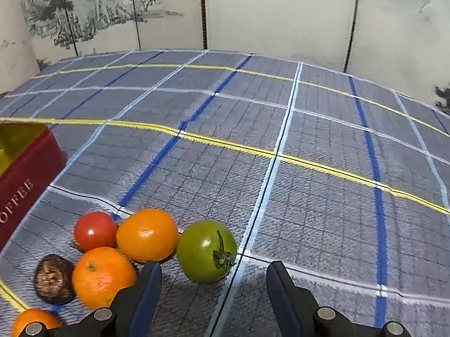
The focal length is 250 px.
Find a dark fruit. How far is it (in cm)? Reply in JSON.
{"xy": [53, 273], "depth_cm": 13.1}
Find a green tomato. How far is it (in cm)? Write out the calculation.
Position in the image: (207, 246)
Edge pixels: (182, 270), (231, 232)
Size in pixels = sqrt((231 - 182)^2 + (270 - 232)^2) = 62 px
Actual size: about 3.5 cm
Depth = focal length * actual size / size in pixels = 250 * 3.5 / 62 = 14.1 cm
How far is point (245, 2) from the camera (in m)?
0.584
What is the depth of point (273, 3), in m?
0.558
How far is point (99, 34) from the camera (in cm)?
100.3
